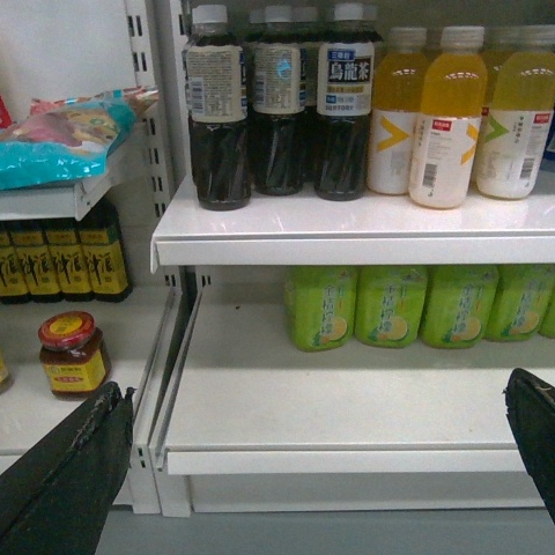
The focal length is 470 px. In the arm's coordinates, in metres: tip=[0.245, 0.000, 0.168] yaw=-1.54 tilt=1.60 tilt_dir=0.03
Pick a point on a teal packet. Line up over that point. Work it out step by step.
Teal packet: pixel (9, 146)
Where the gripper would land: below the image
Gap right in the image: about -0.250 m
Gap up in the image: about 0.373 m
Image right, in the arm's axes = (cos(yaw), sin(yaw)) = (cos(-1.54), sin(-1.54)) = (0.031, -1.000)
Image up, in the arm's axes = (-sin(yaw), cos(yaw)) = (1.000, 0.031)
Move = gap right * image right + gap up * image up = -0.250 * (0.031, -1.000) + 0.373 * (1.000, 0.031) = (0.365, 0.262) m
Goal = tip + move = (0.245, 0.000) + (0.365, 0.262) = (0.610, 0.262) m
Length of the move = sqrt(0.365^2 + 0.262^2) = 0.449 m
Lined up before the move (within 0.02 m)? 0.449 >= 0.02, so no
